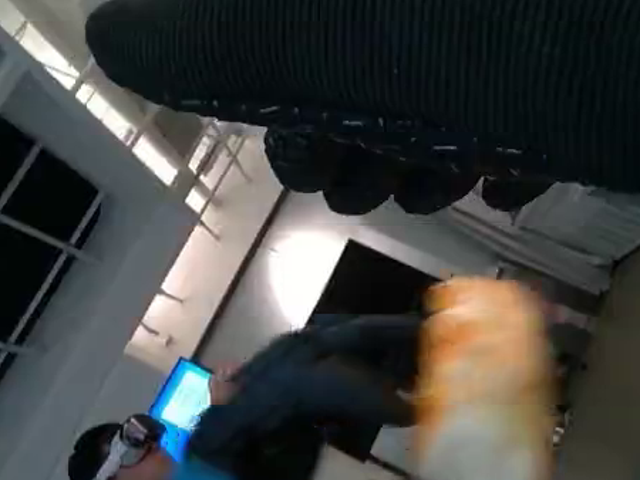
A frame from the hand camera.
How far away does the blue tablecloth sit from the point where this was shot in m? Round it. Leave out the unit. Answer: Not in frame
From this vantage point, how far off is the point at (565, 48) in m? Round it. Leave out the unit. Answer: 0.07
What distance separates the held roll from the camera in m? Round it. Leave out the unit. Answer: 0.17
